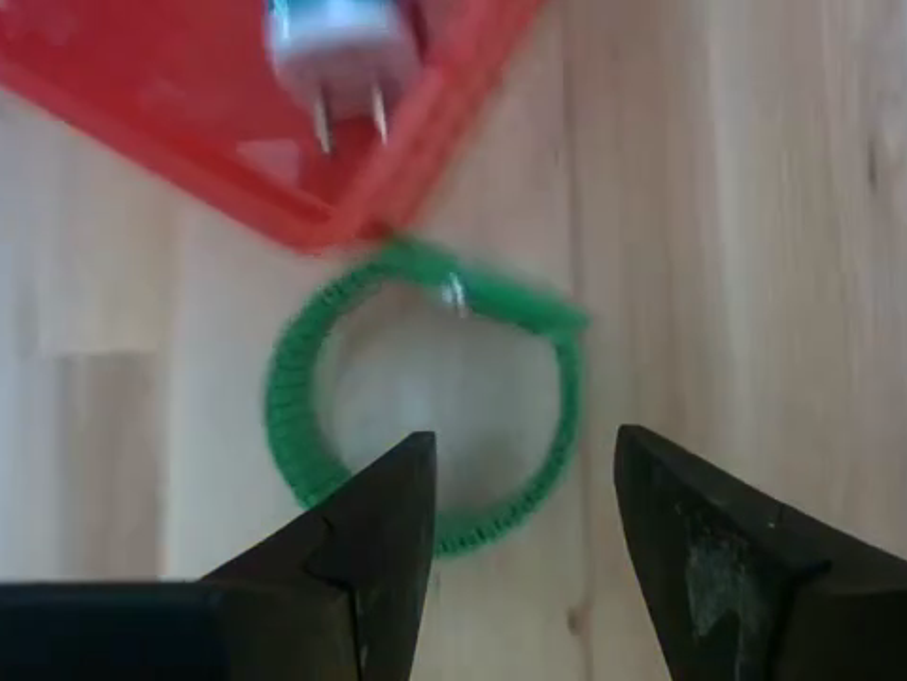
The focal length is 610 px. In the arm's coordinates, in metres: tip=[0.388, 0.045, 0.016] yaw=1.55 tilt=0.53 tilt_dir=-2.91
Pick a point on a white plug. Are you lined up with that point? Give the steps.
White plug: pixel (342, 40)
Where the gripper would land: (540, 451)
Gap right in the picture ≈ -0.035 m
Gap up in the picture ≈ 0.080 m
Picture right, in the arm's axes = (cos(yaw), sin(yaw)) = (cos(1.55), sin(1.55)) = (0.021, 1.000)
Picture up, in the arm's axes = (-sin(yaw), cos(yaw)) = (-1.000, 0.021)
Move = gap right × picture right + gap up × picture up = -0.035 × (0.021, 1.000) + 0.080 × (-1.000, 0.021) = (-0.081, -0.033) m
Goal = tip + move = (0.388, 0.045) + (-0.081, -0.033) = (0.307, 0.012) m
Distance to move = √((-0.081)² + (-0.033)²) = 0.087 m
Lined up (within 0.02 m)? 0.087 ≥ 0.02, so no
